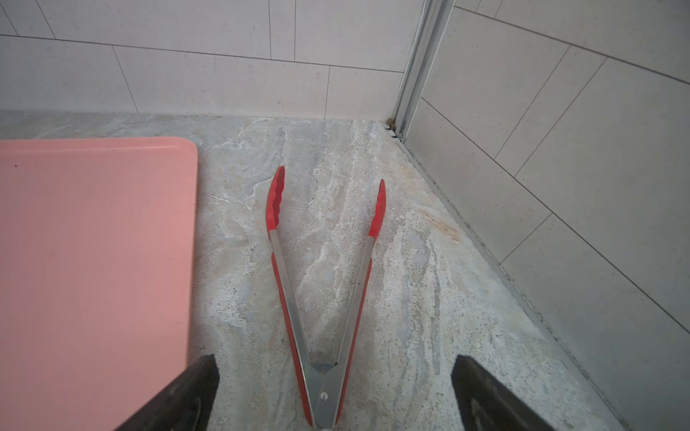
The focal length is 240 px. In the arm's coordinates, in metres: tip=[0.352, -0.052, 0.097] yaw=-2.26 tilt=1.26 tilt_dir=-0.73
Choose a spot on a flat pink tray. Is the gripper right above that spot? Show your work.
Flat pink tray: pixel (92, 243)
Going straight down, the gripper lands at: (315, 413)
Gap right in the image ≈ -0.192 m
Gap up in the image ≈ 0.112 m
Image right, in the arm's axes = (cos(yaw), sin(yaw)) = (cos(-2.26), sin(-2.26)) = (-0.636, -0.772)
Image up, in the arm's axes = (-sin(yaw), cos(yaw)) = (0.772, -0.636)
Move = gap right × image right + gap up × image up = -0.192 × (-0.636, -0.772) + 0.112 × (0.772, -0.636) = (0.209, 0.077) m
New position = tip + move = (0.352, -0.052) + (0.209, 0.077) = (0.561, 0.025) m
Length of the move = √(0.209² + 0.077²) = 0.223 m
Lined up (within 0.02 m)? 0.223 ≥ 0.02, so no
